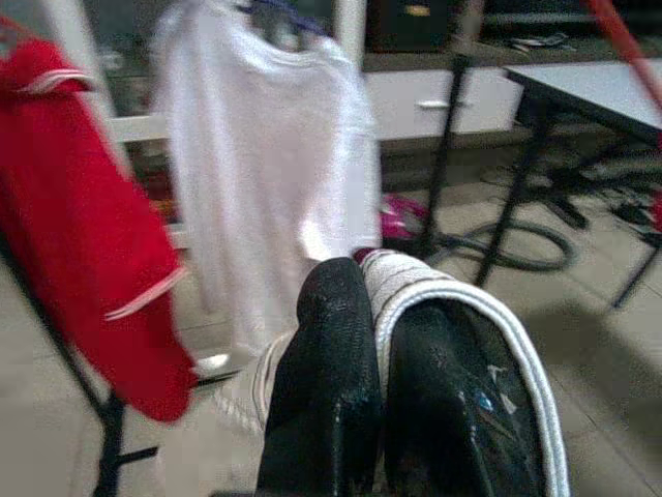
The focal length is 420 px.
Query: Find the distance between the point at (254,42) and the camera. Reply in plain English.
Result: Along the camera's viewing axis, the point at (254,42) is 20.1 inches out.
Query: Could you tell me how far apart the point at (254,42) and the point at (89,103) really are? Reply in plain English.
Result: Taking depth into account, the point at (254,42) and the point at (89,103) are 8.0 inches apart.
Query: What's the camera's distance to the point at (283,124)? Reply in plain English.
Result: The estimated depth of the point at (283,124) from the camera is 21.9 inches.
Query: Depth estimate for the point at (258,118), please. Reply in plain English.
Result: Relative to the camera, the point at (258,118) sits at a depth of 22.5 inches.
